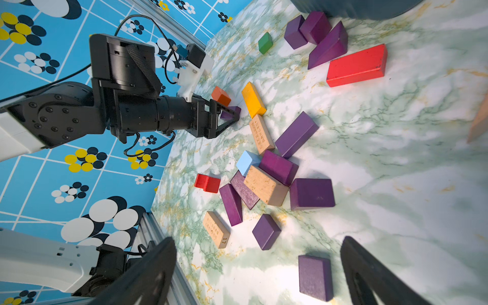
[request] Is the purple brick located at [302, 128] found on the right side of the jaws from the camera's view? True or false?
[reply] true
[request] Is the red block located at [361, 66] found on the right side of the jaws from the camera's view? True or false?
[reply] true
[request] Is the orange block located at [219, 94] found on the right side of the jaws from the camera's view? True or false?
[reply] false
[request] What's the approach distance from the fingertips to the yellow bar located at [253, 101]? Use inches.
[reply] About 10.4 inches.
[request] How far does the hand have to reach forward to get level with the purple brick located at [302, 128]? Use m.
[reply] About 0.151 metres.
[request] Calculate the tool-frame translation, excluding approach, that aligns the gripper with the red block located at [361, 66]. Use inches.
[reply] It's 4.7 inches right and 3.2 inches up in the gripper's frame.
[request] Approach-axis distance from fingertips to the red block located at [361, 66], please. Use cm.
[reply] Close to 14.8 centimetres.
